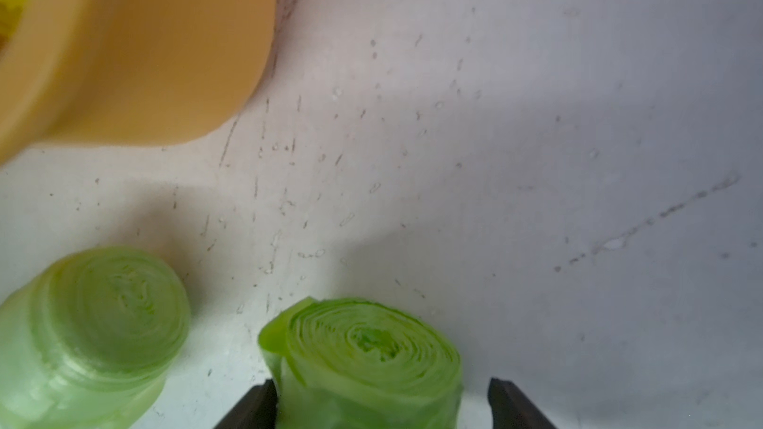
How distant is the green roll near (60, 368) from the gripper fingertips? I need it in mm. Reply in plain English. My estimate: 89mm.
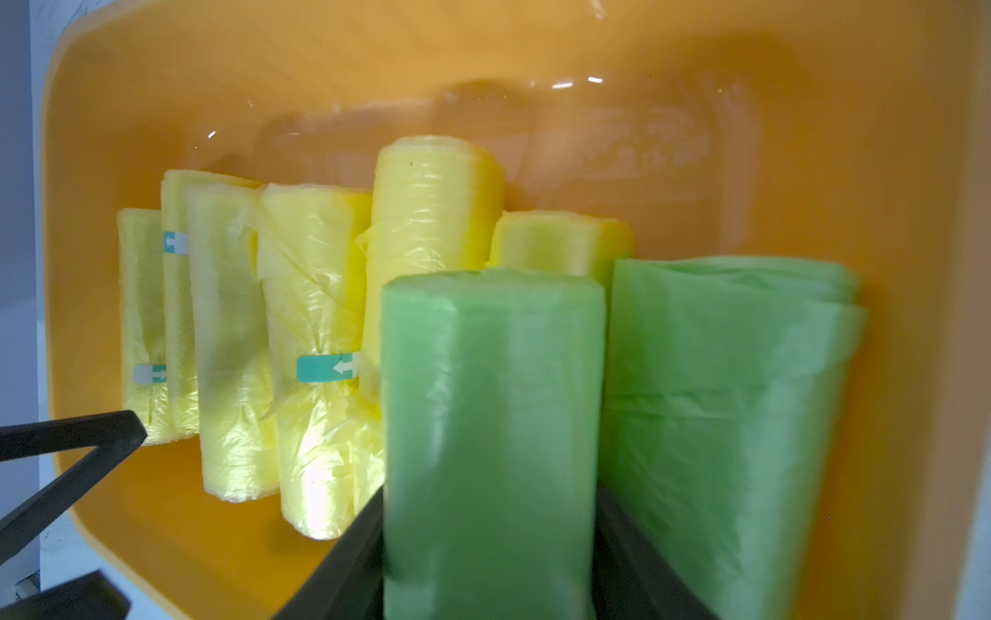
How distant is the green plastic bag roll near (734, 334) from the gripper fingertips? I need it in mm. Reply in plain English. My estimate: 71mm.
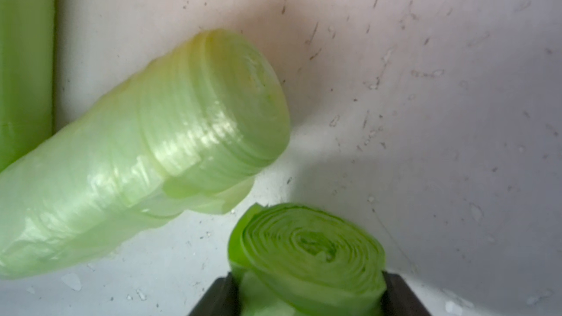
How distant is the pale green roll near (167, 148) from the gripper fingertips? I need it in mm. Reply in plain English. My estimate: 61mm.
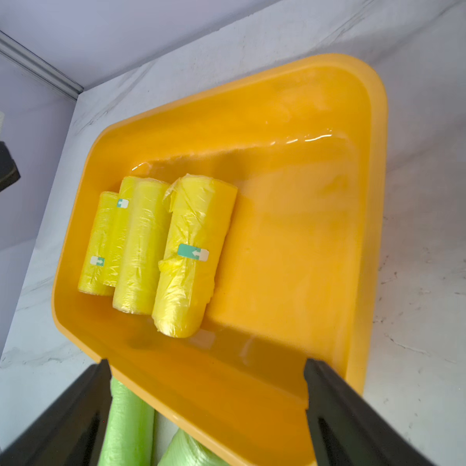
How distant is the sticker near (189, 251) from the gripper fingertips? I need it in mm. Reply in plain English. My estimate: 146mm.
